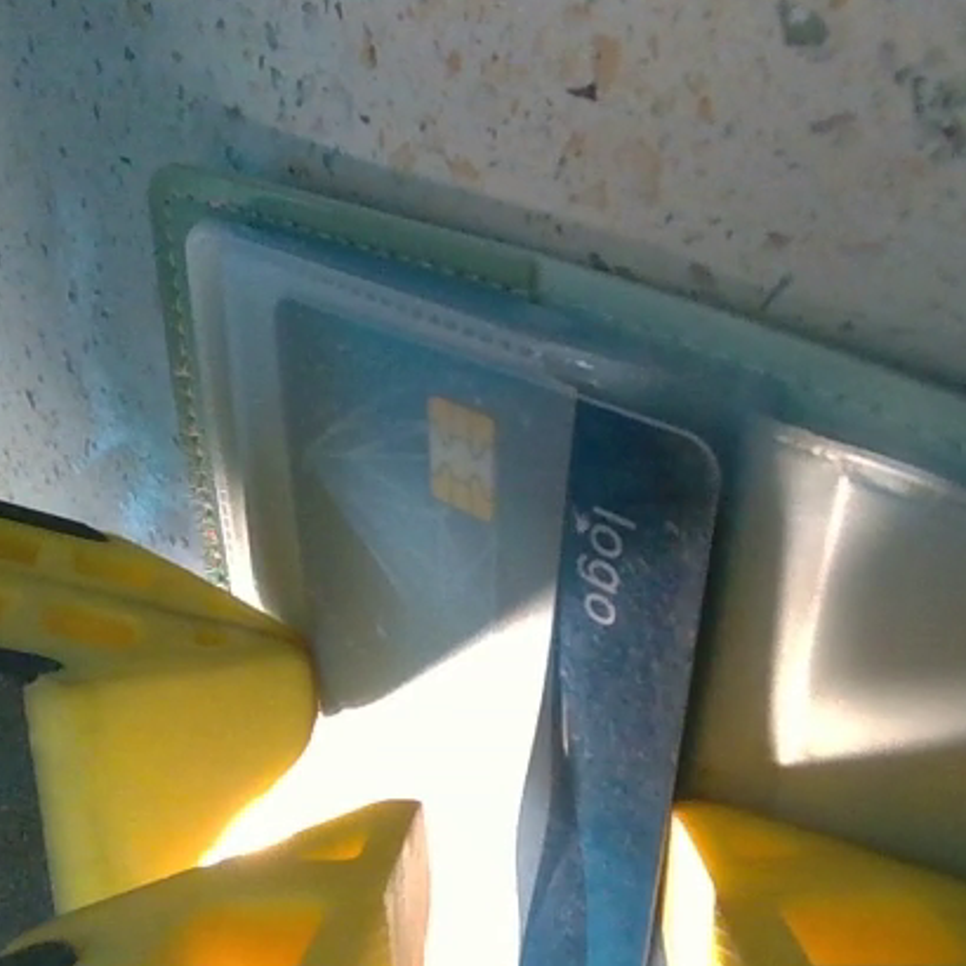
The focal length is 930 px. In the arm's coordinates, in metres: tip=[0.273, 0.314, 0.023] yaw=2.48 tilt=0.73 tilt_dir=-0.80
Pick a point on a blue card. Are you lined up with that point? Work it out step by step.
Blue card: at (611, 634)
Spot straight below the gripper: (582, 814)
Gap right in the picture ≈ 0.004 m
Gap up in the picture ≈ 0.023 m
Picture right, in the arm's axes = (cos(yaw), sin(yaw)) = (cos(2.48), sin(2.48)) = (-0.789, 0.614)
Picture up, in the arm's axes = (-sin(yaw), cos(yaw)) = (-0.614, -0.789)
Move = gap right × picture right + gap up × picture up = 0.004 × (-0.789, 0.614) + 0.023 × (-0.614, -0.789) = (-0.017, -0.016) m
New position = tip + move = (0.273, 0.314) + (-0.017, -0.016) = (0.256, 0.298) m
Distance to move = √((-0.017)² + (-0.016)²) = 0.023 m
Lined up (within 0.02 m)? 0.023 ≥ 0.02, so no
